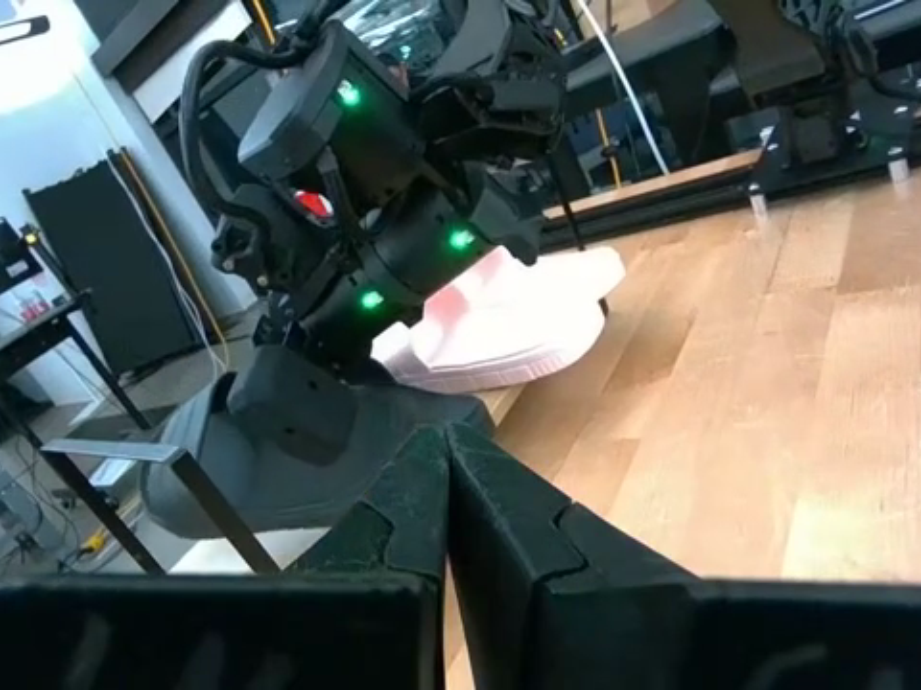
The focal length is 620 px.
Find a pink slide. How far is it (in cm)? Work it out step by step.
Pixel: (511, 324)
Endpoints: (423, 388), (611, 249)
Apparent size = sqrt((611 - 423)^2 + (388 - 249)^2) = 234 px
Physical size ≈ 20.5 cm
Depth = focal length * physical size / apparent size = 620 * 20.5 / 234 = 54.3 cm
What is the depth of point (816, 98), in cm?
57.0
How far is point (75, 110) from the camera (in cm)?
443.7
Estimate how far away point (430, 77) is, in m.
0.304
